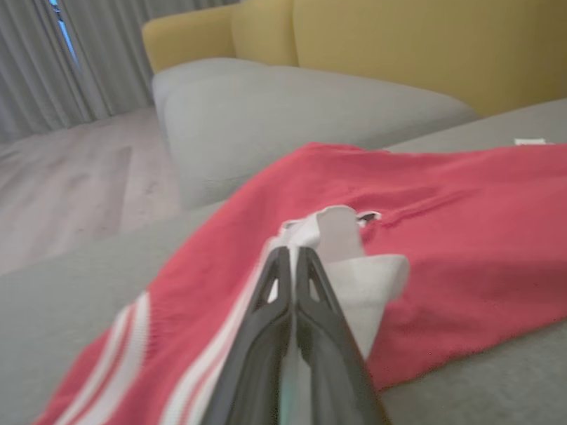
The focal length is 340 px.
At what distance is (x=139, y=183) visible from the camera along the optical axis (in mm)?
1521

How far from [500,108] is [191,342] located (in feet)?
2.319

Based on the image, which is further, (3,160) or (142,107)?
(142,107)

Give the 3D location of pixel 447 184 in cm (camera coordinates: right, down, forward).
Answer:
(11.8, -2.0, 24.5)

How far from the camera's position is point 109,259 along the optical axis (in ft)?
0.918

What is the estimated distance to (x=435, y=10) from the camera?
71.0 centimetres

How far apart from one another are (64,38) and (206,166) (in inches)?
123.65

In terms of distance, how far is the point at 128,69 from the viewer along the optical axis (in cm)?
308.6

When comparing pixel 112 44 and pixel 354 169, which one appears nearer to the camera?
pixel 354 169

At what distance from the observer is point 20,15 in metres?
2.694

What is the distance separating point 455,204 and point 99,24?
3505 mm

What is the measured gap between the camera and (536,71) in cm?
57.8

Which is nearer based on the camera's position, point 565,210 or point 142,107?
point 565,210

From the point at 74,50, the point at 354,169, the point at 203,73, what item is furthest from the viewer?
the point at 74,50

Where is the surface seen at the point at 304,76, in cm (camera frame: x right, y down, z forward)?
(6.2, -40.1, 102.9)

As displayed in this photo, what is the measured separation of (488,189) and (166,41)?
2.592 metres

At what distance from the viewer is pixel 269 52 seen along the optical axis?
68.55 inches

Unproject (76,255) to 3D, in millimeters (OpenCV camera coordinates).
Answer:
(-182, 38, 301)

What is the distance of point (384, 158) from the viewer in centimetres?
27.3

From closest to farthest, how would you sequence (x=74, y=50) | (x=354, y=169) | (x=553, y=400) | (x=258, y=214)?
(x=553, y=400)
(x=258, y=214)
(x=354, y=169)
(x=74, y=50)

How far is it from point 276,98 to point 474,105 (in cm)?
40.8

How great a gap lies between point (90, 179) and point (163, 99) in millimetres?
543

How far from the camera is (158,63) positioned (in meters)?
2.411
